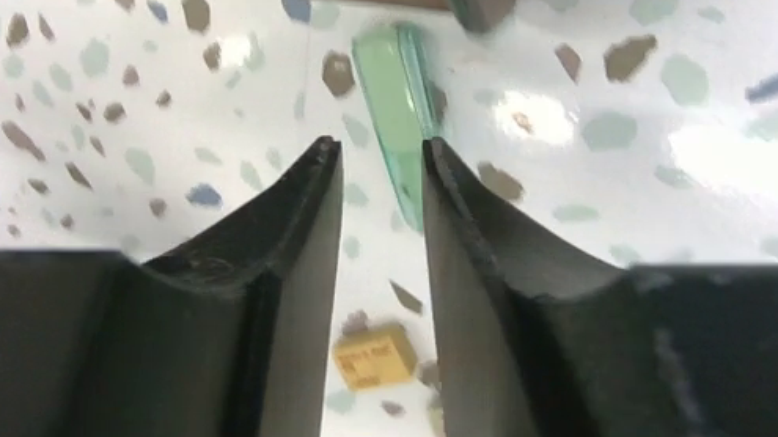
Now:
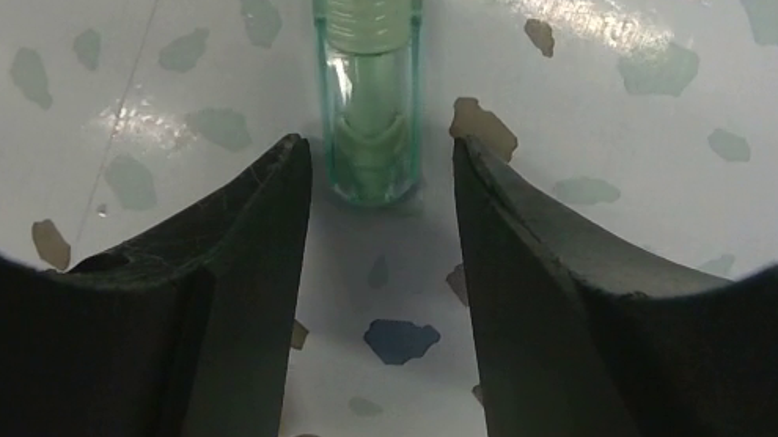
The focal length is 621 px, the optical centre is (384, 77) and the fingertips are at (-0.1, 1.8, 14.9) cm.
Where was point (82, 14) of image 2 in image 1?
[267, 140]
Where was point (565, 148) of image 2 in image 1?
[555, 188]
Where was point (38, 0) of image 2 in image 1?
[245, 136]
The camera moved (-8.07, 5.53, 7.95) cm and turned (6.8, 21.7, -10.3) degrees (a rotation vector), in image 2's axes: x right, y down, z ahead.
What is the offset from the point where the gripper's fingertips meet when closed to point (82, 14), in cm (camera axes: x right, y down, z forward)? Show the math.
Match in image 1: (267, 140)
Lens distortion: small
Corrected for the turn = (267, 140) rotated by (-6.8, -21.7, 10.3) degrees = (-33, 183)
Parallax in y = 183 - 14 = 169 px
Pixels from centre = 183 - 77 = 106 px
Depth = (focal length * move down - pixels from centre * move ahead) / parallax = (621 * 5.53 - 106 * 7.95) / 169 = (3434.13 - 842.7) / 169 = 2591.43 / 169 = 15.3 cm
Right of the camera = (x - centre x) * depth / focal length = (82 - 384) * 15.3 / 621 = -7.4 cm
Down from the camera = (y - centre y) * depth / focal length = (14 - 77) * 15.3 / 621 = -1.6 cm
Offset = (right, down, depth) - fingertips = (-7.4, -1.6, 15.3) - (-0.1, 1.8, 14.9) = (-7.3, -3.4, 0.4) cm
Would closing now pinch that exact spot? no
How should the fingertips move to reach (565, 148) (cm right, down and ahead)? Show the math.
Match in image 1: (555, 188)
Lens distortion: small
Corrected for the turn = (555, 188) rotated by (-6.8, -21.7, 10.3) degrees = (288, 271)
Parallax in x = 288 - 565 = -277 px
Pixels from centre = 288 - 384 = -96 px
Depth = (focal length * move right - pixels from centre * move ahead) / parallax = (621 * (-8.07) - (-96) * 7.95) / (-277) = (-5011.47 - (-763.2)) / (-277) = -4248.27 / (-277) = 15.3 cm
Right of the camera = (x - centre x) * depth / focal length = (565 - 384) * 15.3 / 621 = 4.5 cm
Down from the camera = (y - centre y) * depth / focal length = (148 - 77) * 15.3 / 621 = 1.7 cm
Offset = (right, down, depth) - fingertips = (4.5, 1.7, 15.3) - (-0.1, 1.8, 14.9) = (4.6, -0.1, 0.4) cm
Would closing now pinch that exact spot? maybe
